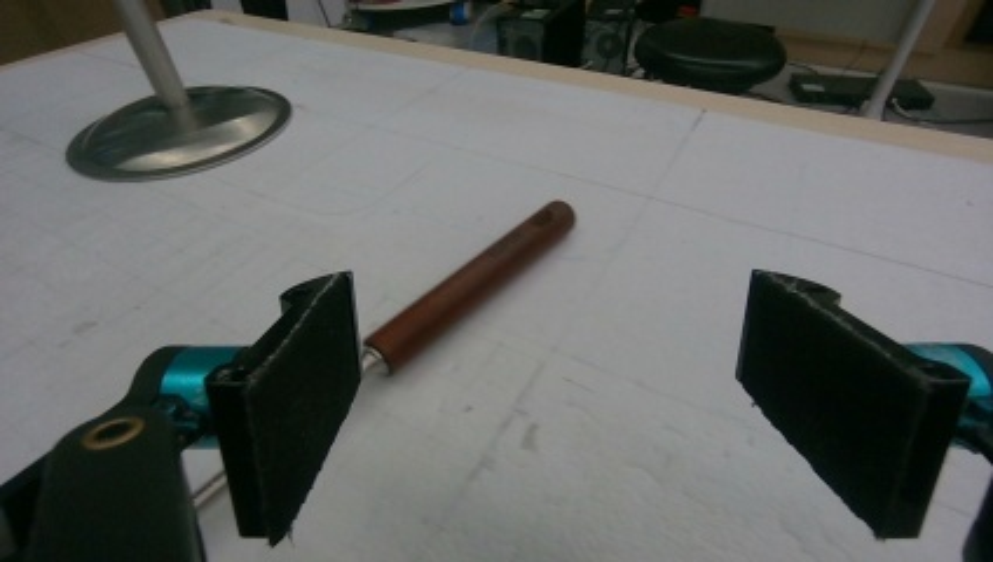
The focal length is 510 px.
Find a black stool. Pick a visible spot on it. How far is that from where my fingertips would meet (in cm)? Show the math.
Where the fingertips would meet: at (536, 310), depth ≈ 11.2 cm
Black stool: at (706, 52), depth ≈ 101.6 cm
Forward = object depth − fingertip depth = 101.6 − 11.2 = 90.4 cm
Right of the fingertips ≈ 41.3 cm
Down from the fingertips ≈ -46.4 cm
Total distance = √(forward² + right² + down²) = √(90.4² + 41.3² + (-46.4)²) = 109.7 cm
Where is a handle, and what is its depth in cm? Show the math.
Position in the image: (460, 293)
Edges: (462, 269), (485, 299)
Apparent size = √((485 − 462)² + (299 − 269)²) = 38 px
True size ≈ 1.6 cm
Depth = focal length × true size ÷ apparent size = 510 × 1.6 ÷ 38 = 21.5 cm
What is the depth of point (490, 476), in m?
0.16
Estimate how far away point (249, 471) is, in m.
0.07
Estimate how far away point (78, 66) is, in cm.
47.7
